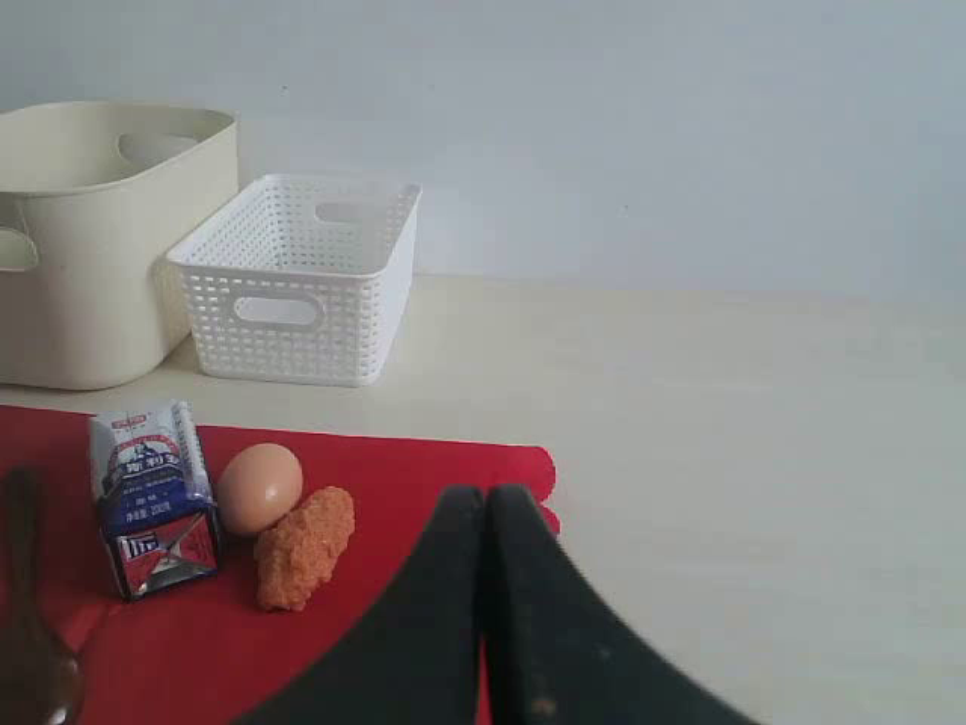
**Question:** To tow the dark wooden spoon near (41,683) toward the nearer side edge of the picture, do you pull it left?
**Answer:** yes

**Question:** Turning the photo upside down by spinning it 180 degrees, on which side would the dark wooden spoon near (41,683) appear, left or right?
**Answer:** right

